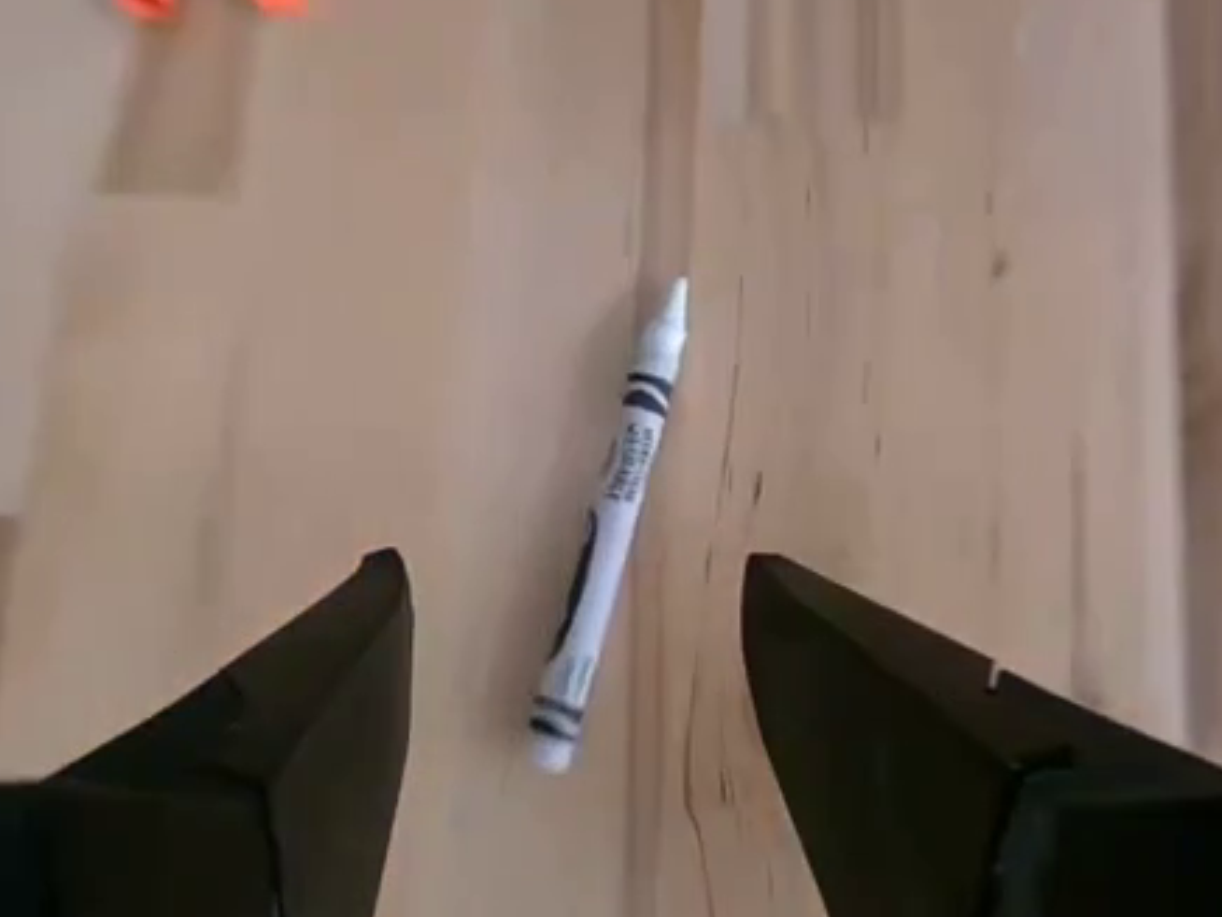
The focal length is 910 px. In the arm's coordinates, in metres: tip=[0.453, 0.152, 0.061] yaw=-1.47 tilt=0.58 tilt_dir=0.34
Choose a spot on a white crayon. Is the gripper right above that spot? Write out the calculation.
White crayon: pixel (612, 520)
Going straight down, the gripper lands at: (610, 600)
Error right in the image ≈ 0.001 m
Error up in the image ≈ 0.014 m
Image right, in the arm's axes = (cos(yaw), sin(yaw)) = (cos(-1.47), sin(-1.47)) = (0.101, -0.995)
Image up, in the arm's axes = (-sin(yaw), cos(yaw)) = (0.995, 0.101)
Move = error right × image right + error up × image up = 0.001 × (0.101, -0.995) + 0.014 × (0.995, 0.101) = (0.014, 0.000) m
New position = tip + move = (0.453, 0.152) + (0.014, 0.000) = (0.467, 0.152) m
Distance to move = √(0.014² + 0.000²) = 0.014 m
Lined up (within 0.02 m)? 0.014 < 0.02, so yes
